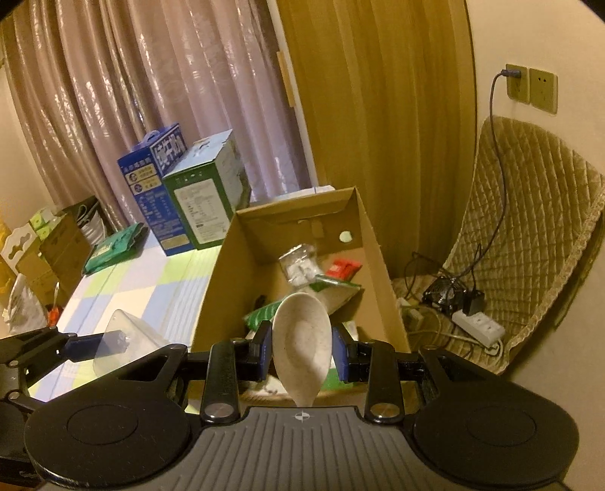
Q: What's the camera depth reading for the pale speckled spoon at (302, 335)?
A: 14.5 centimeters.
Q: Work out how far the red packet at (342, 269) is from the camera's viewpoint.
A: 47.5 centimeters.
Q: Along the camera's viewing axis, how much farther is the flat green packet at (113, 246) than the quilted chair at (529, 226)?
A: 22.8 centimeters.
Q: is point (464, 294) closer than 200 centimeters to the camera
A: Yes.
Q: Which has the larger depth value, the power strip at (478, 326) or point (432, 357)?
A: The power strip at (478, 326).
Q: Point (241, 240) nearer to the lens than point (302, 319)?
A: No.
